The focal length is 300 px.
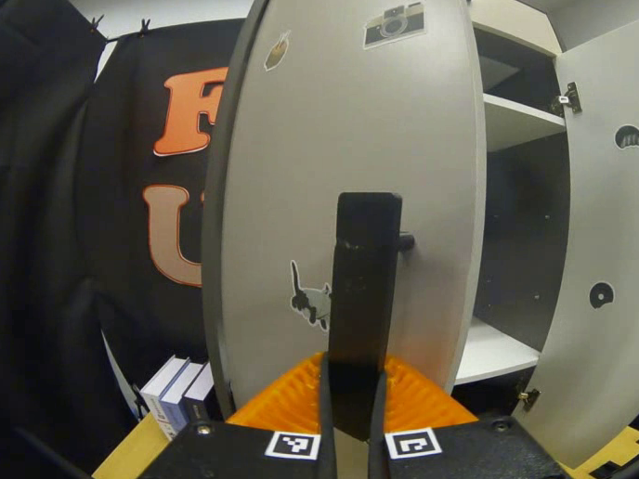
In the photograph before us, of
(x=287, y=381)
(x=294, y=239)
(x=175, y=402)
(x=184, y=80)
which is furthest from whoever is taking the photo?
(x=184, y=80)

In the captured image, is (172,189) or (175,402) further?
(172,189)

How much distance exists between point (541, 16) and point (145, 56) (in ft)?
3.051

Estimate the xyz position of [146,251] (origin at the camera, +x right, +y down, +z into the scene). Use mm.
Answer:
(-433, 43, 652)

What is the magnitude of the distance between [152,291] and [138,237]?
0.156m

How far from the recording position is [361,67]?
0.468ft

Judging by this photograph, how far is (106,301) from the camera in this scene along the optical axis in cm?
65.4

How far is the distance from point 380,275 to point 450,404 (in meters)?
0.062

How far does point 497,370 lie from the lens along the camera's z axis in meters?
0.294

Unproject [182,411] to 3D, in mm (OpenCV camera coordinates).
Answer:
(-151, 212, 243)

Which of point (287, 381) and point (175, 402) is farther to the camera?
point (175, 402)

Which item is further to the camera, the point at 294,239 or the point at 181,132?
the point at 181,132

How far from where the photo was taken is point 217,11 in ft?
2.015

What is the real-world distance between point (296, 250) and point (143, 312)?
0.716m

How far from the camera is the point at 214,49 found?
60.2cm

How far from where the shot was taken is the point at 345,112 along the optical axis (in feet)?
0.491

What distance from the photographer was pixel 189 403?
251 mm

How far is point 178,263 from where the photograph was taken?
0.658 m

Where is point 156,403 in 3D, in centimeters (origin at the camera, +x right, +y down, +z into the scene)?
(-18.2, 20.7, 24.1)

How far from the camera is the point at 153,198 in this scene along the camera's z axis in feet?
2.088

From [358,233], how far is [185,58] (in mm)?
823

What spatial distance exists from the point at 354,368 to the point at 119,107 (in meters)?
0.877

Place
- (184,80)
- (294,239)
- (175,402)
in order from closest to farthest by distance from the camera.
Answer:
(294,239), (175,402), (184,80)
